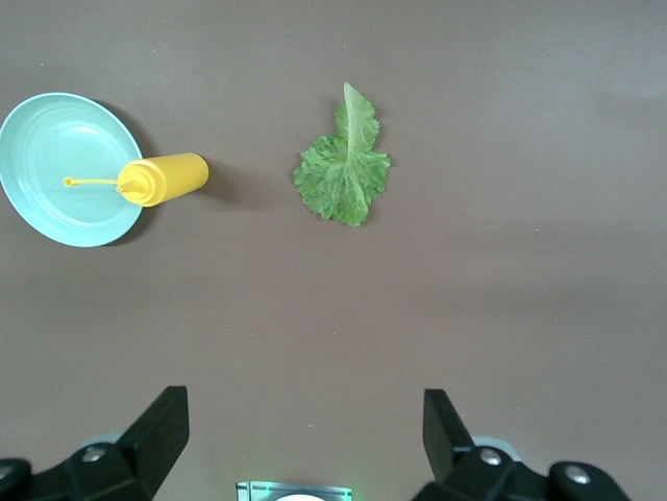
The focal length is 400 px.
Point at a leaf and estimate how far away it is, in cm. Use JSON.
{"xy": [339, 177], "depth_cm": 52.0}
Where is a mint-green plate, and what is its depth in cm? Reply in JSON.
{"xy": [58, 135], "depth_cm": 52.7}
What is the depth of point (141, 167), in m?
0.40
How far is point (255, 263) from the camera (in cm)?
57.3
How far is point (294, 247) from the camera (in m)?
0.56
